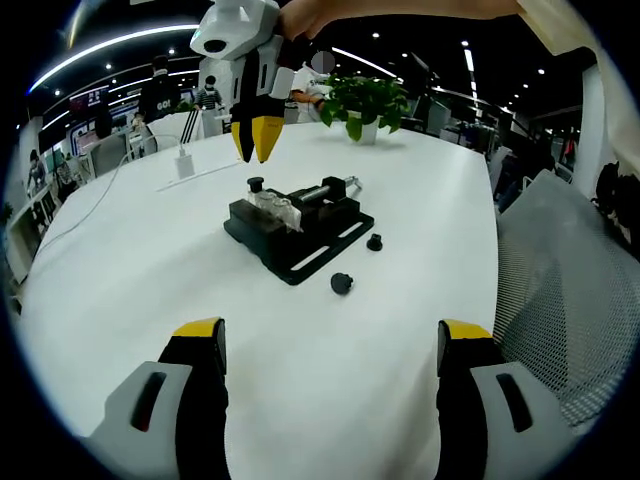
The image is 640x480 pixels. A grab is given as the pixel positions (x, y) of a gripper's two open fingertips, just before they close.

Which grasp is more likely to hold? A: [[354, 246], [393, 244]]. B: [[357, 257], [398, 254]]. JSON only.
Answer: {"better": "A", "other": "misses"}

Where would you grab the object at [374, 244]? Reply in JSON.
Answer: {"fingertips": [[353, 244], [392, 243]]}

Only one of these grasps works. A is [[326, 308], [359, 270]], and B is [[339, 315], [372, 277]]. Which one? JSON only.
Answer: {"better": "A", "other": "misses"}

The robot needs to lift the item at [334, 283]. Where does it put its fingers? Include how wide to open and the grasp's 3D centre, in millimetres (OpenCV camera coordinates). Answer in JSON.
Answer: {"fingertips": [[317, 290], [364, 282]], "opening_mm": 44, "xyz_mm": [13, 48, 183]}

